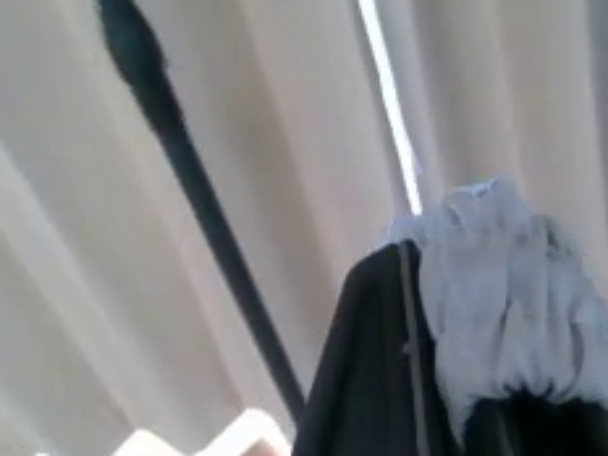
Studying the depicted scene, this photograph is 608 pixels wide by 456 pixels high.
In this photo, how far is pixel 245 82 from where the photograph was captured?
2.967 ft

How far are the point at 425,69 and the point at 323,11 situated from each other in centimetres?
11.3

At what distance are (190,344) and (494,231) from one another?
1.071 meters

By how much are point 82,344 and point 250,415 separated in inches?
10.86

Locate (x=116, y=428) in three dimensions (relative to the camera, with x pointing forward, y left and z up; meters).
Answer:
(1.311, 0.286, -0.307)

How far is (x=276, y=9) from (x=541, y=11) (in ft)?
0.828

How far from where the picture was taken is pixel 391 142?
35.89 inches

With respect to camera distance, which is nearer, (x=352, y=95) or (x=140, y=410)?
(x=352, y=95)

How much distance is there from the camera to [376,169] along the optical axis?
3.066 ft

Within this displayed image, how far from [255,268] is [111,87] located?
0.291 metres

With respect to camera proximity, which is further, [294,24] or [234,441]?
[234,441]

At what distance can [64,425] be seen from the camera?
1.277m

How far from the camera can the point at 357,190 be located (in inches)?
38.30

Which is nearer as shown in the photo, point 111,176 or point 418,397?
point 418,397

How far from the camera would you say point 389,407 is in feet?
0.283

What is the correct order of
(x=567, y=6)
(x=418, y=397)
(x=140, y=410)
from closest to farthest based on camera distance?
(x=418, y=397), (x=567, y=6), (x=140, y=410)

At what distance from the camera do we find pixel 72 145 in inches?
35.99

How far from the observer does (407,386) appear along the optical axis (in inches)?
3.45

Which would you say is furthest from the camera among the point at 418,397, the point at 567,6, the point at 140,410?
the point at 140,410

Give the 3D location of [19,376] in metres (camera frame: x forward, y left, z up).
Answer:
(1.189, 0.388, -0.204)

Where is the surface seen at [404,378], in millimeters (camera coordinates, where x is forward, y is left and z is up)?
(88, -10, -16)

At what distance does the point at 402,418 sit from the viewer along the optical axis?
0.085 metres

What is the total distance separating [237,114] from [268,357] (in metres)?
0.277
